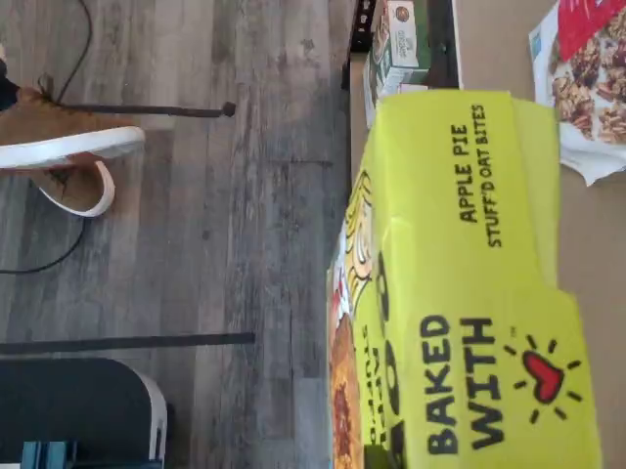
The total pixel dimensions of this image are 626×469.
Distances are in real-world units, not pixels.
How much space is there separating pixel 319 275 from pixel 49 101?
0.55 metres

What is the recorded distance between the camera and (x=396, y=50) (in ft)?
3.07

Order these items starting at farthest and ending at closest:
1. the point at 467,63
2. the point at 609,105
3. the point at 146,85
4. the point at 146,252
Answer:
1. the point at 146,85
2. the point at 146,252
3. the point at 467,63
4. the point at 609,105

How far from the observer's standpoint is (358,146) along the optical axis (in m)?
1.12

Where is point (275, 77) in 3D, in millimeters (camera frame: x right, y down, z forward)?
(-98, -355, 1251)

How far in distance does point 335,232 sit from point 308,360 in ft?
0.83

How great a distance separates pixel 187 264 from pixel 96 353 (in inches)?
8.65

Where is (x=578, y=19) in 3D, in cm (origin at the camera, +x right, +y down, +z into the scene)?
(14.9, -13.1, 34.4)

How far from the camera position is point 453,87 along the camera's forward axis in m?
0.42

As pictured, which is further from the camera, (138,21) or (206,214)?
(138,21)

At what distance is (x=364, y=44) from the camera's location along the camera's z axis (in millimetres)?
1146

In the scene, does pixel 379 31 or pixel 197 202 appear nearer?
pixel 379 31

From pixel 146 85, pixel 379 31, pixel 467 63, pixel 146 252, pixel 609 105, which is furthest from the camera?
pixel 146 85

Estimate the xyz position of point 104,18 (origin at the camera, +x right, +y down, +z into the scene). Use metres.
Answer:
(-0.468, -0.489, 1.280)

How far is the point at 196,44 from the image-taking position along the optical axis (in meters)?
1.27

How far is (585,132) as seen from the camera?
34.8cm

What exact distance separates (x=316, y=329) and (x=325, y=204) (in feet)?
0.82

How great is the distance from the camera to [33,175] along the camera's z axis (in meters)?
1.07

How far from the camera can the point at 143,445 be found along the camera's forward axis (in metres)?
0.68

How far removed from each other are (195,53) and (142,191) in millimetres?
335

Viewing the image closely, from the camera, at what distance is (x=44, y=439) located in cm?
67.0

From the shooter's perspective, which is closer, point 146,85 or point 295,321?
point 295,321

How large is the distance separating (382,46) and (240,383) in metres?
0.63
